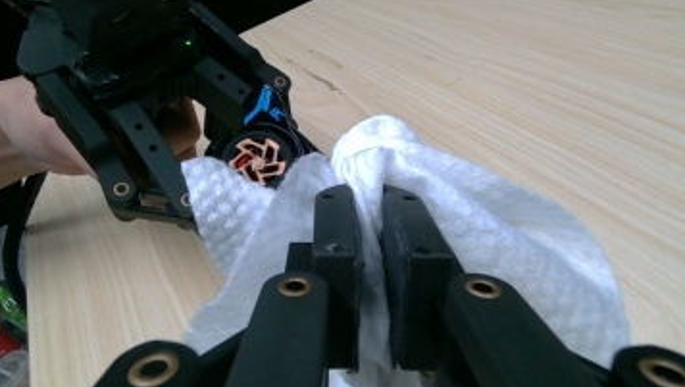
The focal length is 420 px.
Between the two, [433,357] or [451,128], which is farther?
[451,128]

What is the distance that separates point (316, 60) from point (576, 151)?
0.795 ft

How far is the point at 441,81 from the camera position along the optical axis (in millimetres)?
330

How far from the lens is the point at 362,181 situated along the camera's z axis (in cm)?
11.4

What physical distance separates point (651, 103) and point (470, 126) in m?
0.108

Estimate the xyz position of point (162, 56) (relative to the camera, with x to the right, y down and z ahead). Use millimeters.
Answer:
(-70, -53, 159)

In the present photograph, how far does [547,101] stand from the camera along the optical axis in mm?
288

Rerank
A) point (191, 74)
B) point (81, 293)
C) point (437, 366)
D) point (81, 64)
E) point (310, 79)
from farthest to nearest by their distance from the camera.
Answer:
point (310, 79) > point (81, 293) > point (191, 74) > point (81, 64) > point (437, 366)

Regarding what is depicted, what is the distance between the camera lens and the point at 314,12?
48.6 centimetres

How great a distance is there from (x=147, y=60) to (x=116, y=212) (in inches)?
2.32

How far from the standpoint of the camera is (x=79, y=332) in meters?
0.226

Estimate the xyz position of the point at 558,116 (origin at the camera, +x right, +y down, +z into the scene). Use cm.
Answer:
(14.0, -5.0, 27.6)

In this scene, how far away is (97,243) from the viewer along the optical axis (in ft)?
0.902

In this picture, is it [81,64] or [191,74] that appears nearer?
[81,64]

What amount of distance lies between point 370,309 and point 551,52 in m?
0.316

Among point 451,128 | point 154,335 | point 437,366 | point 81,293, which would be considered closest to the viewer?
point 437,366

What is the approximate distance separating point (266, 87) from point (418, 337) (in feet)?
0.432

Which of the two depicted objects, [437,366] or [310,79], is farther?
[310,79]

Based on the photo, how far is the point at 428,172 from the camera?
0.124 metres

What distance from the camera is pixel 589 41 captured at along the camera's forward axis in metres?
0.330

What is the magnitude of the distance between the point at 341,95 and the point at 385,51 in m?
0.074

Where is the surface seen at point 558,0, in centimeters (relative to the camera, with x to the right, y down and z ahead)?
(19.7, -17.6, 38.7)

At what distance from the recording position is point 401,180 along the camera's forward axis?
0.123 m
